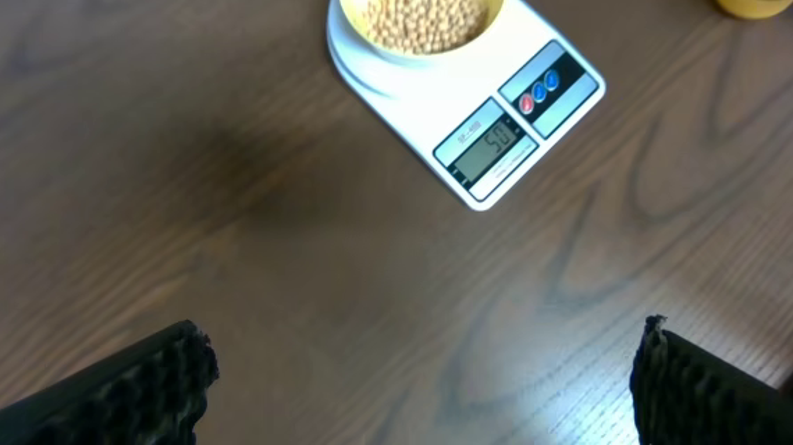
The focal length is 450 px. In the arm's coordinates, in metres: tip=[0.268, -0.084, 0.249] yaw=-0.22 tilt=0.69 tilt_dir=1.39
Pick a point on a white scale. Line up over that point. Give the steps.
White scale: pixel (483, 110)
Where the gripper would land: (432, 316)
Error right in the image ~ 0.038 m
Error up in the image ~ 0.158 m
Image right, in the arm's axes = (cos(yaw), sin(yaw)) = (cos(-0.22), sin(-0.22)) = (0.976, -0.218)
Image up, in the arm's axes = (-sin(yaw), cos(yaw)) = (0.218, 0.976)
Move = error right * image right + error up * image up = 0.038 * (0.976, -0.218) + 0.158 * (0.218, 0.976) = (0.072, 0.146) m
Target = tip + move = (0.268, -0.084) + (0.072, 0.146) = (0.340, 0.062) m
Length of the move = sqrt(0.072**2 + 0.146**2) = 0.163 m
Lined up to begin with (within 0.02 m)? 0.163 >= 0.02, so no
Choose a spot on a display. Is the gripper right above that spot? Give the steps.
Display: pixel (495, 141)
Where the gripper would land: (432, 316)
Error right in the image ~ 0.048 m
Error up in the image ~ 0.135 m
Image right, in the arm's axes = (cos(yaw), sin(yaw)) = (cos(-0.22), sin(-0.22)) = (0.976, -0.218)
Image up, in the arm's axes = (-sin(yaw), cos(yaw)) = (0.218, 0.976)
Move = error right * image right + error up * image up = 0.048 * (0.976, -0.218) + 0.135 * (0.218, 0.976) = (0.076, 0.121) m
Target = tip + move = (0.268, -0.084) + (0.076, 0.121) = (0.344, 0.037) m
Length of the move = sqrt(0.076**2 + 0.121**2) = 0.143 m
Lined up (within 0.02 m)? 0.143 >= 0.02, so no
